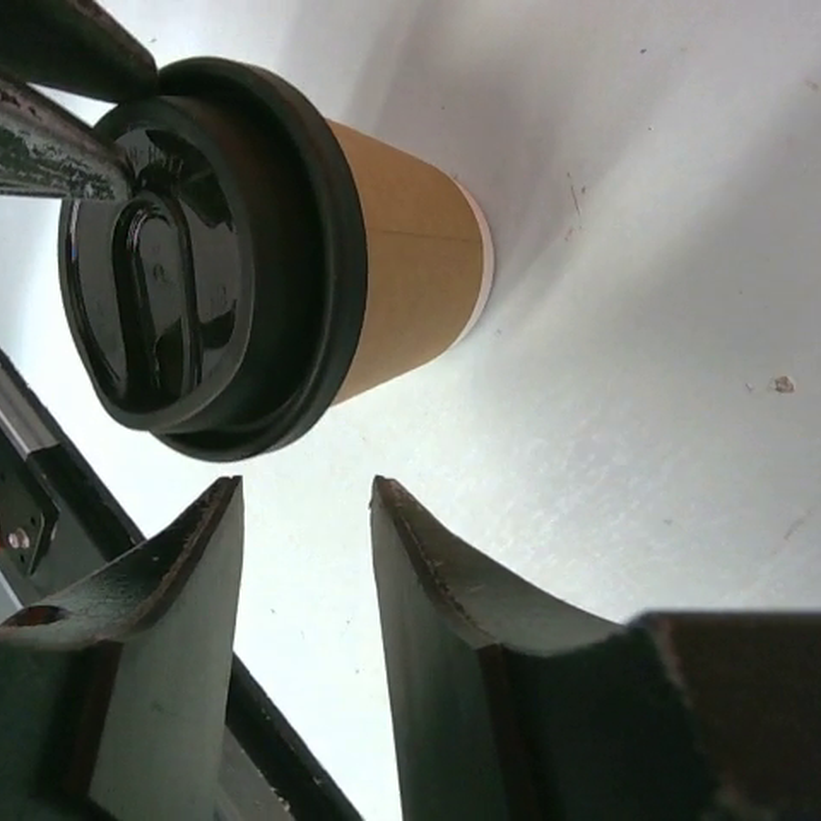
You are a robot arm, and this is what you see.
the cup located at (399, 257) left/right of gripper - Right
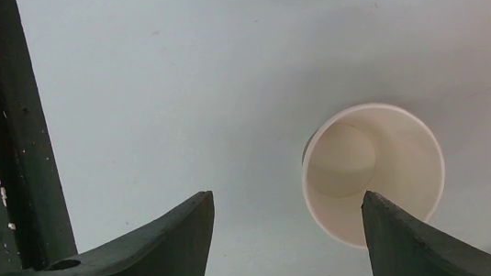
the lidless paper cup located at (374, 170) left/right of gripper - Right
